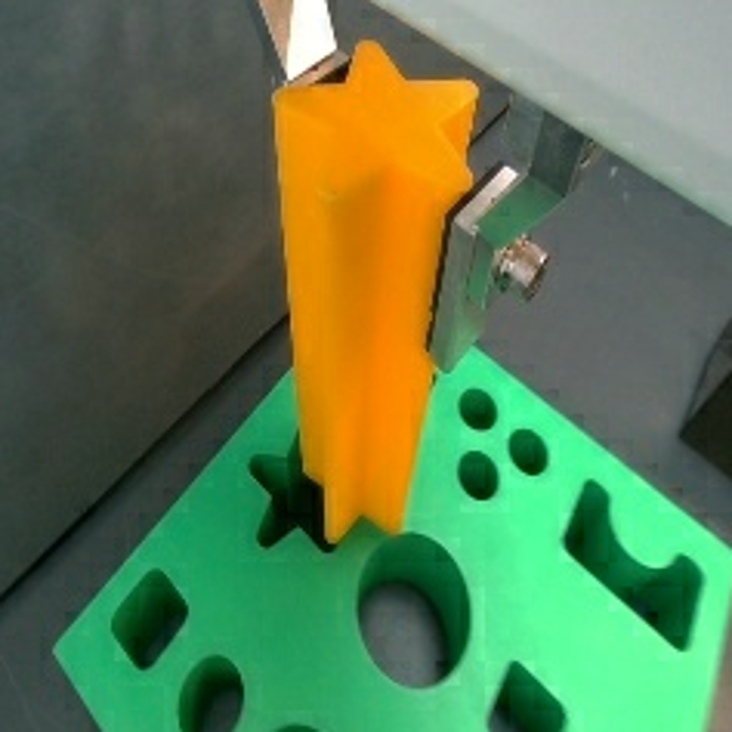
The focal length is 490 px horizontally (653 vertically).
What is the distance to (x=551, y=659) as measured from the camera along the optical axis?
0.218 m

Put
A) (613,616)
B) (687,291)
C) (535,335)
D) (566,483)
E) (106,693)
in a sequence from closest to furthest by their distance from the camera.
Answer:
(106,693)
(613,616)
(566,483)
(535,335)
(687,291)

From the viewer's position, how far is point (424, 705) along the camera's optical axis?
205 mm

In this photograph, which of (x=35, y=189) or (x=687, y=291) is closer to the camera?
(x=35, y=189)

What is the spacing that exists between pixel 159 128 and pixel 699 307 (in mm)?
419

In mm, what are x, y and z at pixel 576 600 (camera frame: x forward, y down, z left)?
(231, 84, -100)

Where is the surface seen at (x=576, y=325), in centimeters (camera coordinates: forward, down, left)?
(38.0, -2.3, -16.3)

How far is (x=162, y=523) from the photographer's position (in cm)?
23.3

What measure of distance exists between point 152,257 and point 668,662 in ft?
1.025

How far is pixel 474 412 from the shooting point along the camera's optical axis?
0.294 meters

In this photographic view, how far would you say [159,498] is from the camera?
0.293 meters

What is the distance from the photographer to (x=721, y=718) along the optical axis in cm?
25.7

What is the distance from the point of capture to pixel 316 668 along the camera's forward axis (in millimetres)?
209

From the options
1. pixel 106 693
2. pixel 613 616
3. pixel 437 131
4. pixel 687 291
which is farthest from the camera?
pixel 687 291

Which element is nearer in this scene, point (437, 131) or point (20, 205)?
point (437, 131)

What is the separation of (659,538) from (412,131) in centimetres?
21.6

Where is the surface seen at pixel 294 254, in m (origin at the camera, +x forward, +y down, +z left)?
(0.147, -0.025, 0.022)

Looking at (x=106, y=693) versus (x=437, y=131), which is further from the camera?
(x=106, y=693)

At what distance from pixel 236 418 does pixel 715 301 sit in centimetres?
39.0

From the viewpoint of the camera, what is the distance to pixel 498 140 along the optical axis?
0.494 m

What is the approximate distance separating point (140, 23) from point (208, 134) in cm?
5.8

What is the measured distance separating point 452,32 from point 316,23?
0.209ft

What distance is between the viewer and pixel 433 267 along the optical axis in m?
0.135
